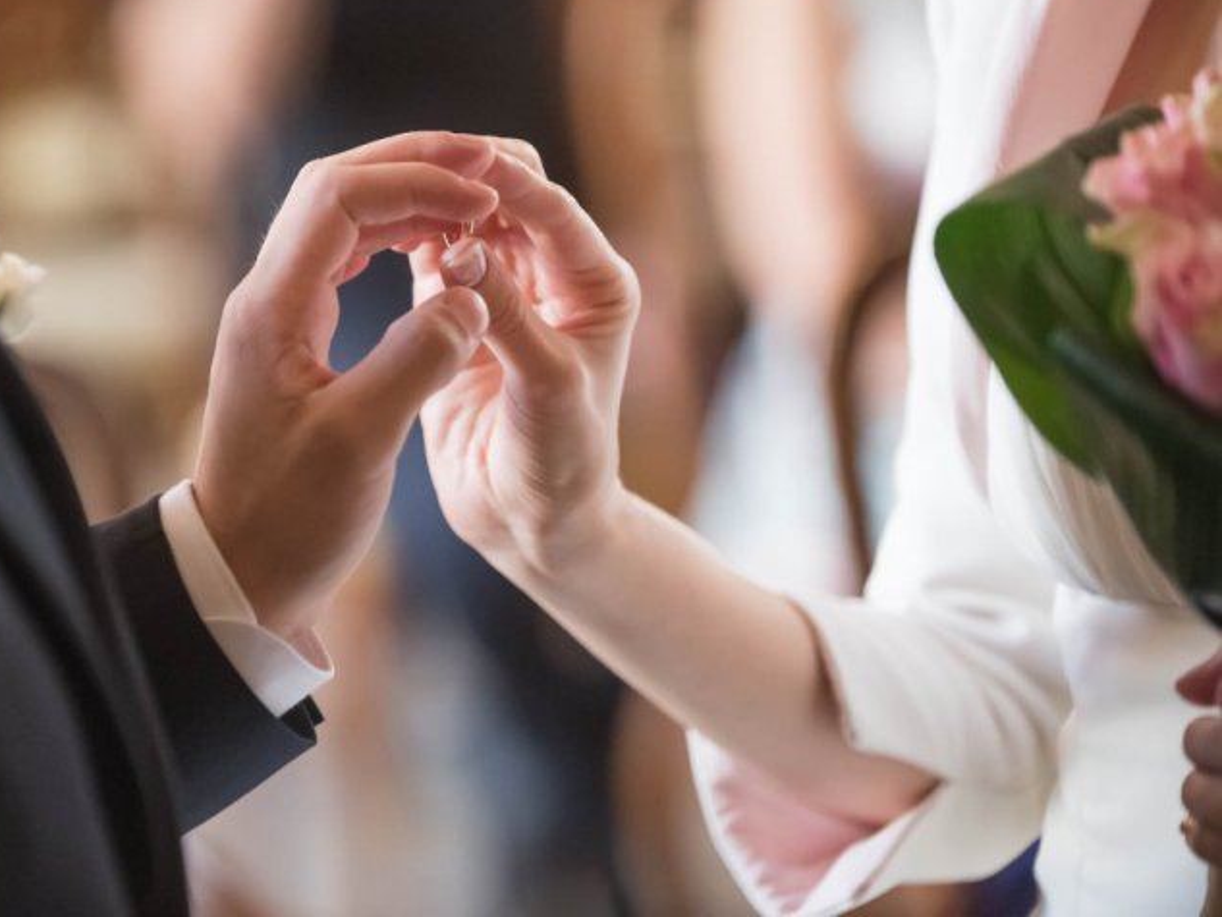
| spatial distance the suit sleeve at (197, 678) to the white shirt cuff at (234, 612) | 3 centimeters |
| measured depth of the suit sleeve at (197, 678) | 128 centimeters |
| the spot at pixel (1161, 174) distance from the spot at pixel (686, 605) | 36 centimeters |
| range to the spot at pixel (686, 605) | 143 centimeters |
